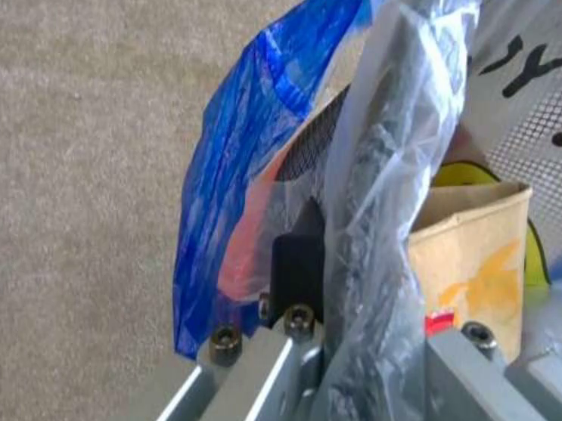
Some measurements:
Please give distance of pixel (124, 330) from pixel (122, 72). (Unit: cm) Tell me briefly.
Close to 22.9 centimetres.
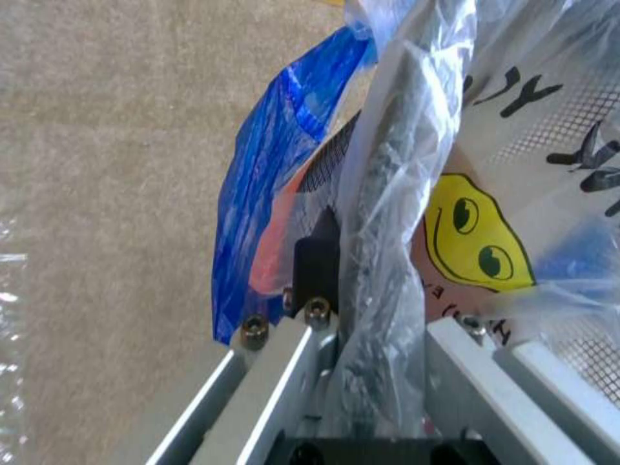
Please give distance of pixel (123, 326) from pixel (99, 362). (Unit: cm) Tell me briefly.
Close to 3.7 centimetres.
